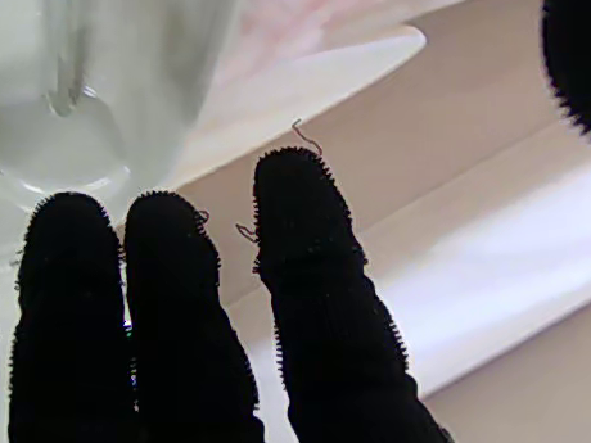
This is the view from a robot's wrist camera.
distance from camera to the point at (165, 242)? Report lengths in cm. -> 10.7 centimetres
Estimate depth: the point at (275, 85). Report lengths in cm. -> 35.1 centimetres
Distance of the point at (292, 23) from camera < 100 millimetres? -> no
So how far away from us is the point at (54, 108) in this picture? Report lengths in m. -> 0.244 metres
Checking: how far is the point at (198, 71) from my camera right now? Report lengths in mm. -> 184 millimetres
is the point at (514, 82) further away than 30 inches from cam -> no
